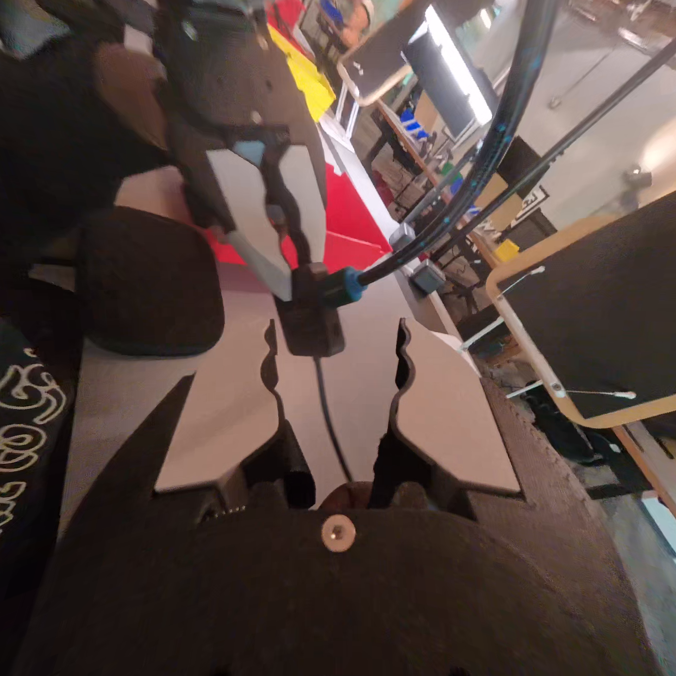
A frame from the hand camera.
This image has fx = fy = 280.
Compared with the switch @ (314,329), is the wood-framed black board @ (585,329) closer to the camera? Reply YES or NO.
NO
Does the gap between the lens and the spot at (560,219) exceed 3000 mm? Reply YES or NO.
YES
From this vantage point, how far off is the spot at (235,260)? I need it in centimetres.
38.6 cm
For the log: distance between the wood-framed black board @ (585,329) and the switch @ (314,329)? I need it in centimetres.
52.4 cm
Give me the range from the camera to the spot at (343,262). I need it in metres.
0.479 m
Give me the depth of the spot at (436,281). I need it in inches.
29.5 in
